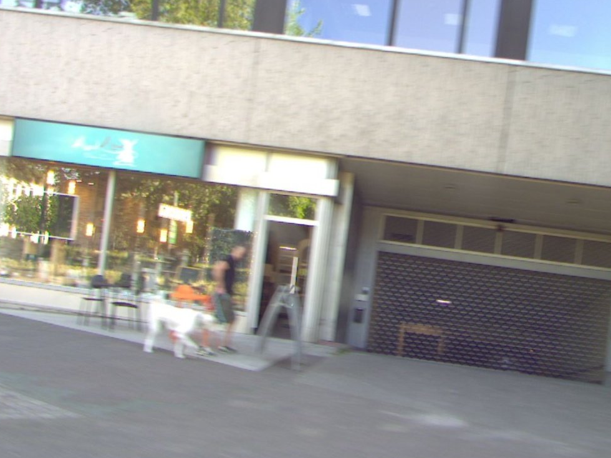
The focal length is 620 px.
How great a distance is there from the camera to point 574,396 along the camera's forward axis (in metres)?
8.66

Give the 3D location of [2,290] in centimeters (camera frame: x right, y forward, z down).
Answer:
(-586, 1330, 122)

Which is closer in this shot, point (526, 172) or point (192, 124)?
point (526, 172)

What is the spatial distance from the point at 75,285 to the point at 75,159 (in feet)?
7.72

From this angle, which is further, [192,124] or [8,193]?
[8,193]

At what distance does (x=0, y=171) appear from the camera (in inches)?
563

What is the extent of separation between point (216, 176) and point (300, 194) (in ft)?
5.46

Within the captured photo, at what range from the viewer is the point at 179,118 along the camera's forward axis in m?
12.4

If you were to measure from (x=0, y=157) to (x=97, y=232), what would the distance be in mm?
2859

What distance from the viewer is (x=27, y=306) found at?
13.1m

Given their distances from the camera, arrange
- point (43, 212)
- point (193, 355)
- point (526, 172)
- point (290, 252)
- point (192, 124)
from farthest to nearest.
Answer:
point (290, 252) > point (43, 212) > point (192, 124) > point (526, 172) > point (193, 355)

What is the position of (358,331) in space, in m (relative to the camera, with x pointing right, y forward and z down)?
(1.26, 14.35, 2.32)

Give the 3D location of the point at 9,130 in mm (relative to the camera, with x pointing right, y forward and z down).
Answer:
(-5660, 13558, -1780)

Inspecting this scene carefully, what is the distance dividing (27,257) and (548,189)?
33.7ft

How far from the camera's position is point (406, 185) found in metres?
12.8

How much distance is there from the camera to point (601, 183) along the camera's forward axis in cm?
1044

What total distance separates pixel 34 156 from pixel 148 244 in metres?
4.28

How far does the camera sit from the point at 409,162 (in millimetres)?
11306

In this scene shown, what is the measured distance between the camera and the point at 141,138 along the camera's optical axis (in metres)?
12.5

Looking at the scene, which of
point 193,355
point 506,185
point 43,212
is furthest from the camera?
point 43,212

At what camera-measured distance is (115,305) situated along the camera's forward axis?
11000 mm

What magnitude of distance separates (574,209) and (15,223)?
11228mm

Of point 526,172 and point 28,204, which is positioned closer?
point 526,172
